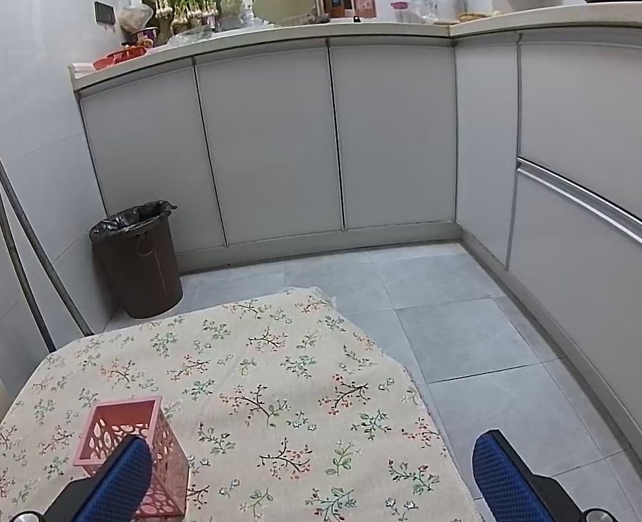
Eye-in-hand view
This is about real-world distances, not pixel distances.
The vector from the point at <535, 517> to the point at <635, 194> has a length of 27.2 inches.
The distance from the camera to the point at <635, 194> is 20.5 inches.
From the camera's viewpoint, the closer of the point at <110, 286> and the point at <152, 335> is the point at <152, 335>.
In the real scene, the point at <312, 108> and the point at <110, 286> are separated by 34.3 inches, point to point.
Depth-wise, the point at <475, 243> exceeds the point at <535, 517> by 47.1 inches.
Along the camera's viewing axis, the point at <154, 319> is 45.6 inches out.
